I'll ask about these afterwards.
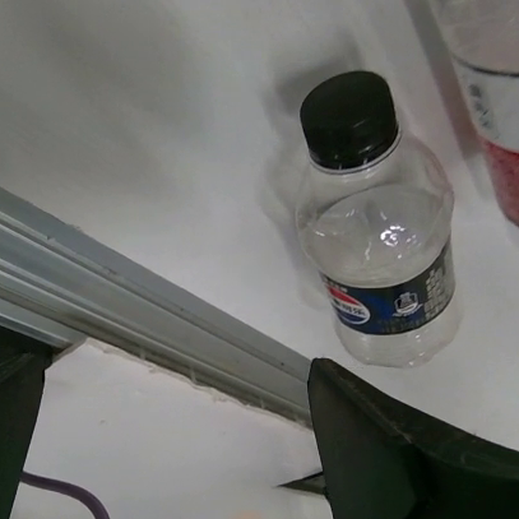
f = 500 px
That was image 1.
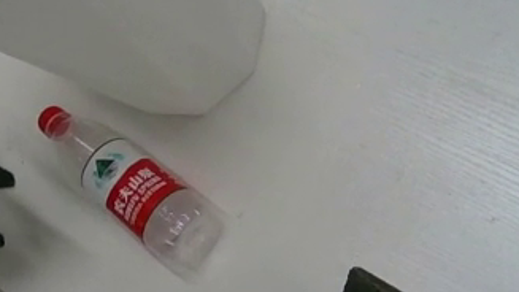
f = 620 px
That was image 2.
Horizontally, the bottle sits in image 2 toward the left.
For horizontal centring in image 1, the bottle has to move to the left.
